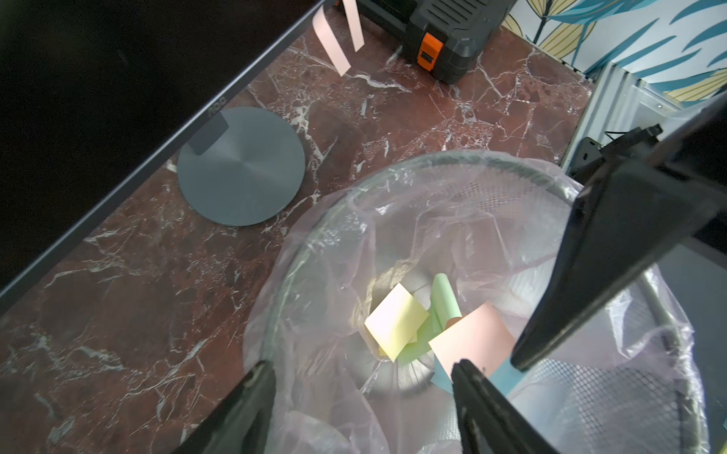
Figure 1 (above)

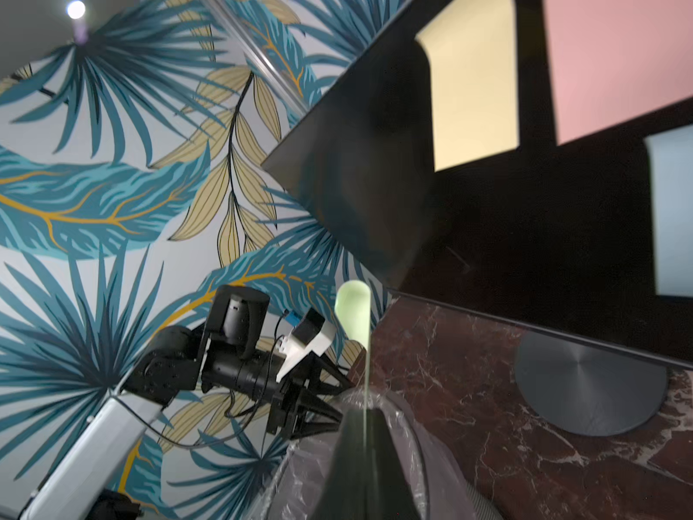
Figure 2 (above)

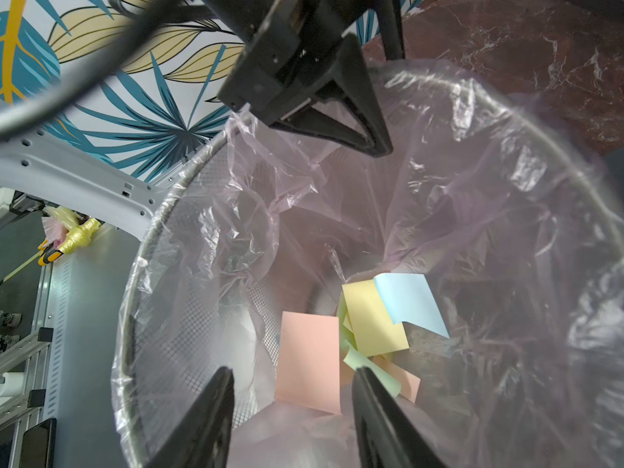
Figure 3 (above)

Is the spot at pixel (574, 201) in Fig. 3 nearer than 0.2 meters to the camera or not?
Yes.
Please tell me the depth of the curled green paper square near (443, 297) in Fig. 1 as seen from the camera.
0.284 meters.
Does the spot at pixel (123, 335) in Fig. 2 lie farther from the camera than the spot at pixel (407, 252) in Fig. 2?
Yes.
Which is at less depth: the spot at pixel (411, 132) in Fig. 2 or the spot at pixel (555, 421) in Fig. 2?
The spot at pixel (411, 132) in Fig. 2.
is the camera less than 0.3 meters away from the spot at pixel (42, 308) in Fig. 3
No.
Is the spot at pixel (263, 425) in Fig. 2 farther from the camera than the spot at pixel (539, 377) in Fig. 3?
Yes.
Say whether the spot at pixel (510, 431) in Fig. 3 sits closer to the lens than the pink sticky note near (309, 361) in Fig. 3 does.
Yes.
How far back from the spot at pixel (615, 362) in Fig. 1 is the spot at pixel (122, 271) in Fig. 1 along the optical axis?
0.208 meters.
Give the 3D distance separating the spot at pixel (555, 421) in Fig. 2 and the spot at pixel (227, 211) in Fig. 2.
0.782 meters.
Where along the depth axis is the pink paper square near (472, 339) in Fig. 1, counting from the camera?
0.248 meters.
